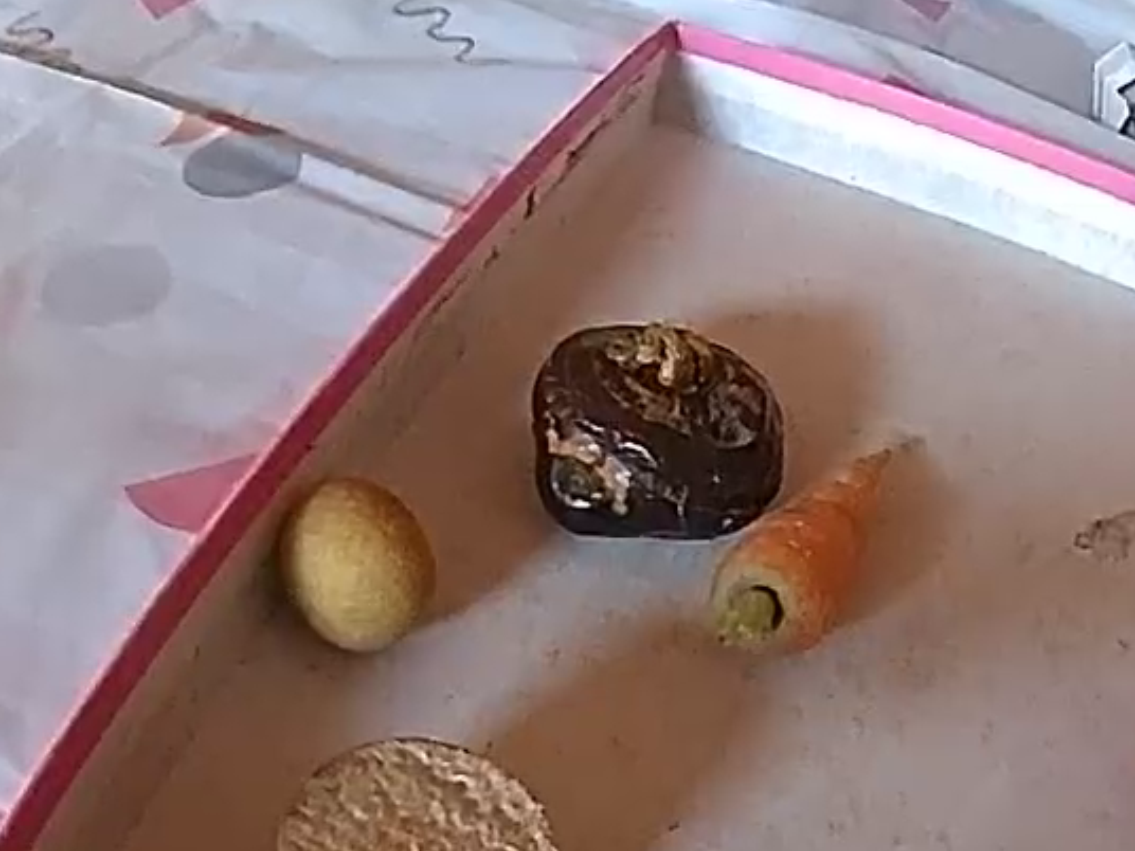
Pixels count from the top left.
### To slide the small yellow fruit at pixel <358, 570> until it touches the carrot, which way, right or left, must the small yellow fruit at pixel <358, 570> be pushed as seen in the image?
right

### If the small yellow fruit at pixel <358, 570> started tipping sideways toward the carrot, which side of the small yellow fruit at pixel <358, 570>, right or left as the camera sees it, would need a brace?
right

